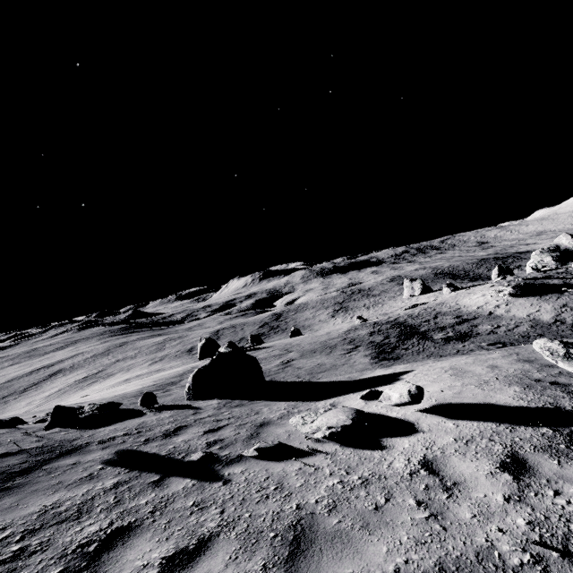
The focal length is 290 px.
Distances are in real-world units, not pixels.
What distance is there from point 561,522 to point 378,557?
1.87 metres

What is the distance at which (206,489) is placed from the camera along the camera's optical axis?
4199 millimetres

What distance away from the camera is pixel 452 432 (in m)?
4.98

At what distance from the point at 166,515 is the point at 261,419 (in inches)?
159

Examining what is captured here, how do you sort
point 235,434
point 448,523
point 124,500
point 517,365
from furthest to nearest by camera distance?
point 517,365 > point 235,434 > point 124,500 > point 448,523

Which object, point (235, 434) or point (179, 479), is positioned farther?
point (235, 434)

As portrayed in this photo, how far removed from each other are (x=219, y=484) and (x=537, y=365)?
904cm

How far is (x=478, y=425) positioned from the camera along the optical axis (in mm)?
5055

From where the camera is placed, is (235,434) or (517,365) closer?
(235,434)

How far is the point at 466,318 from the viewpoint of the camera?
24750 mm

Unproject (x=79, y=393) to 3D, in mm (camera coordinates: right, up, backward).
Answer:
(-36036, -18602, -49812)

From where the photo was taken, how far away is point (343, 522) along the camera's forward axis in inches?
126

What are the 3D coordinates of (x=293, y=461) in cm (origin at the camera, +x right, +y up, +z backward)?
(11, -298, -488)

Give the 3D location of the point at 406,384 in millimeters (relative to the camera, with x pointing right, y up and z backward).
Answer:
(2530, -2060, -6020)

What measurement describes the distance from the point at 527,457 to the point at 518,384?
138 inches

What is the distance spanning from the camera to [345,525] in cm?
316

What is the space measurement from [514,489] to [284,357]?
17020mm

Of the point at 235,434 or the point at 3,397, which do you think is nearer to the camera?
the point at 235,434

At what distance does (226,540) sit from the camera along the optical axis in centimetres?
309

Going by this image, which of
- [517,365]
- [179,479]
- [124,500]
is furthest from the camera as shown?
[517,365]

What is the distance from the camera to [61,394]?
181 ft

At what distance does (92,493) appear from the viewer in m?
4.34

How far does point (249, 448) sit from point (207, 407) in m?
4.16
